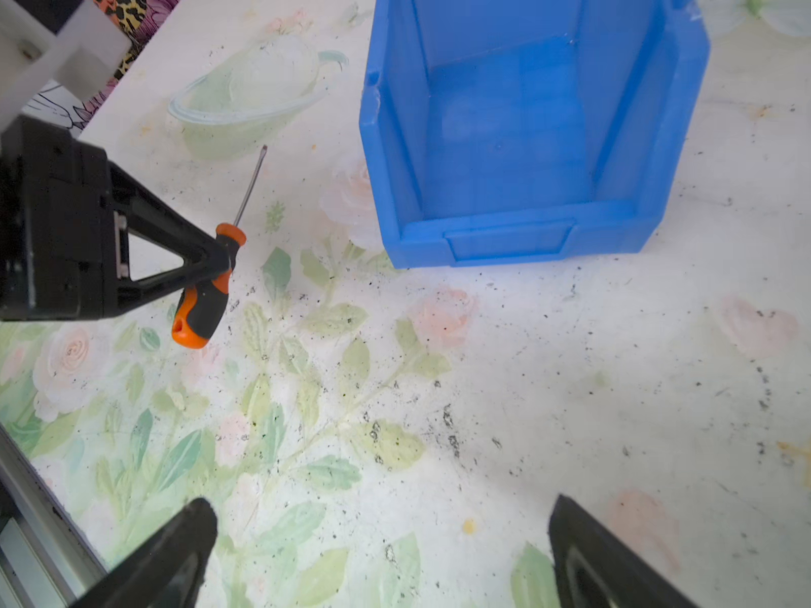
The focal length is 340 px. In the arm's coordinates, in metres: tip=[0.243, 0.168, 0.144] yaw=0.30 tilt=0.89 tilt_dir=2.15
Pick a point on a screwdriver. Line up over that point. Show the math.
Screwdriver: pixel (202, 310)
Where the gripper would land: (446, 485)
Offset right in the picture ≈ -0.136 m
Offset up in the picture ≈ 0.098 m
Picture right, in the arm's axes = (cos(yaw), sin(yaw)) = (cos(0.30), sin(0.30)) = (0.955, 0.296)
Picture up, in the arm's axes = (-sin(yaw), cos(yaw)) = (-0.296, 0.955)
Move = offset right × picture right + offset up × picture up = -0.136 × (0.955, 0.296) + 0.098 × (-0.296, 0.955) = (-0.159, 0.053) m
Target = tip + move = (0.243, 0.168) + (-0.159, 0.053) = (0.084, 0.221) m
Distance to move = √((-0.159)² + 0.053²) = 0.168 m
Lined up before the move (within 0.02 m)? 0.168 ≥ 0.02, so no
